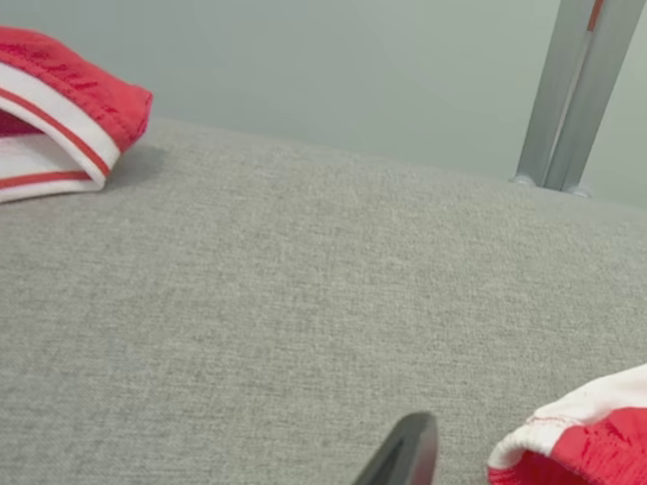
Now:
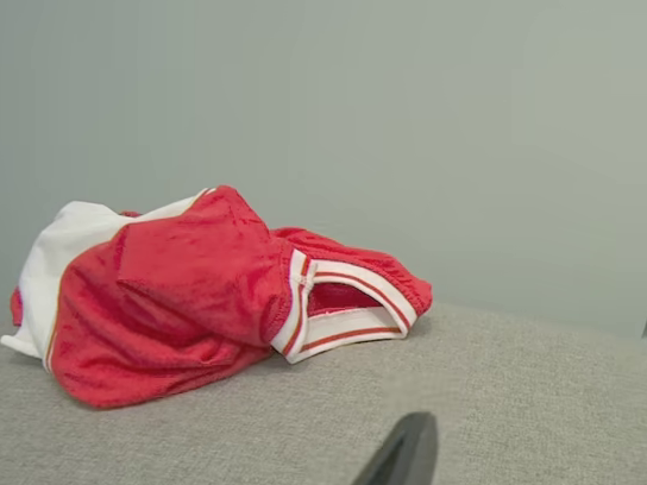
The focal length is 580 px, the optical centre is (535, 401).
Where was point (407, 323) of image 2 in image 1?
[101, 164]
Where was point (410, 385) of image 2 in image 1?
[96, 282]
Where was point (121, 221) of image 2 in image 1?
out of view
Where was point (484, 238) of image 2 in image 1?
[291, 30]
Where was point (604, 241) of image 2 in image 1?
[461, 40]
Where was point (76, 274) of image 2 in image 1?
out of view
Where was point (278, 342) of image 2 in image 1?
out of view
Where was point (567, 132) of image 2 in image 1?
out of view
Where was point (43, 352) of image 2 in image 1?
out of view
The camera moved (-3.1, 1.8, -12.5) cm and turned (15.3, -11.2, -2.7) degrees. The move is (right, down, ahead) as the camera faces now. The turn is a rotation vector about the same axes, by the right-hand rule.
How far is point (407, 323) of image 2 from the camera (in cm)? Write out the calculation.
In image 1: (101, 164)
Lens distortion: too large to triangulate
Estimated depth ≈ 38.7 cm
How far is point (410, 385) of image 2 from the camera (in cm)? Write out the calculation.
In image 1: (96, 282)
Lens distortion: too large to triangulate
Estimated depth ≈ 34.2 cm
